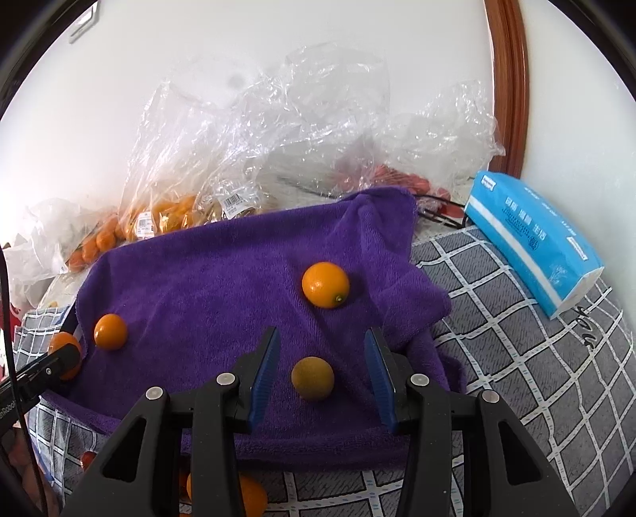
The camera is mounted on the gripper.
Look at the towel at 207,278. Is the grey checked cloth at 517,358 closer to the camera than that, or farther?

Closer.

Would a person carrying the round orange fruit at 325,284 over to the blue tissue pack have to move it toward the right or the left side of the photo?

Right.

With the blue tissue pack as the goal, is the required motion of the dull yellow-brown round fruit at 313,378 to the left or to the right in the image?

Right.

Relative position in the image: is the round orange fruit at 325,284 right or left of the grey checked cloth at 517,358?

Left.

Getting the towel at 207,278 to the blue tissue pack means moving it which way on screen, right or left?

Right.

